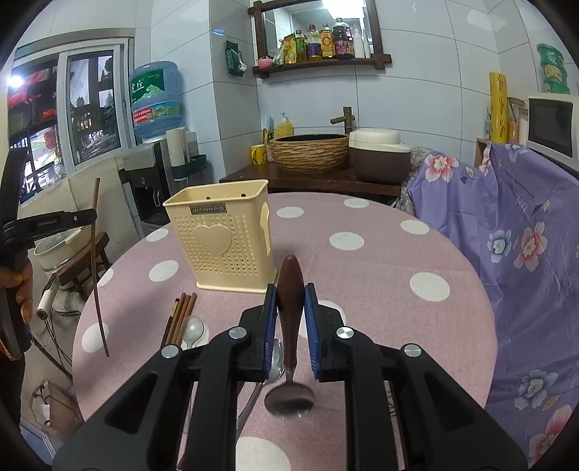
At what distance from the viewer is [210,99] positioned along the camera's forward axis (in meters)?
0.86

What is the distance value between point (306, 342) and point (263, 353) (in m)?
0.20

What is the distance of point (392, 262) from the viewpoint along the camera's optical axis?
0.36 meters

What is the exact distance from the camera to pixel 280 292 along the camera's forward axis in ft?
0.39

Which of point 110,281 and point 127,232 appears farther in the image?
point 127,232

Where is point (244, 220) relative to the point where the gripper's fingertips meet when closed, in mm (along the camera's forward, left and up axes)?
(138, 56, 53)

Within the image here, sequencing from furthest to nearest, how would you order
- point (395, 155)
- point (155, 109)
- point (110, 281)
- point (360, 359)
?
point (155, 109) → point (395, 155) → point (110, 281) → point (360, 359)

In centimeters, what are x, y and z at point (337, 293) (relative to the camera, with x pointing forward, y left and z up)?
(31.4, -7.0, -8.8)

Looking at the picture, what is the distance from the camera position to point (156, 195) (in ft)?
3.06

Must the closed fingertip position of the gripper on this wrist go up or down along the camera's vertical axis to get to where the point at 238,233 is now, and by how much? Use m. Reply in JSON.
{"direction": "up", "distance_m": 0.036}

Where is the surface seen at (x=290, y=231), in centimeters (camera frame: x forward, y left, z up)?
(49.0, -0.1, 0.5)

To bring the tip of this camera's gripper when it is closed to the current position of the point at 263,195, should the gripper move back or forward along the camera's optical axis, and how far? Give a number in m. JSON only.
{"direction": "forward", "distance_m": 0.157}

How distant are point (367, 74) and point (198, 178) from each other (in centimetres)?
104.7

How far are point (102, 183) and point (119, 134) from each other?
0.30 meters

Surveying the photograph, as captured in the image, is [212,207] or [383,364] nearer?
[383,364]

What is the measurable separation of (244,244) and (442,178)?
0.69 meters

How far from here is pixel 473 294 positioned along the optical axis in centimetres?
25.5

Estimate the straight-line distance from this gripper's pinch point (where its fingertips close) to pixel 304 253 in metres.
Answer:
0.28

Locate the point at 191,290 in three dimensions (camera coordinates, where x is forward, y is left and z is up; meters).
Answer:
(0.343, 0.166, -0.096)

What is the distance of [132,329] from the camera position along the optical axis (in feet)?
0.85

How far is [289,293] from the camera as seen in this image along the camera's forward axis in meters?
0.12

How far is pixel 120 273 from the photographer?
0.39 m

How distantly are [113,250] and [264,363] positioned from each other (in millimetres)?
1261

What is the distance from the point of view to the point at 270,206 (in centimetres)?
62.9

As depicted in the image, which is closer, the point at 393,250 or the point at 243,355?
the point at 243,355

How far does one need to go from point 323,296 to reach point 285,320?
0.21m

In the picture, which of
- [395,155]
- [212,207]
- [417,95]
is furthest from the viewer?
[417,95]
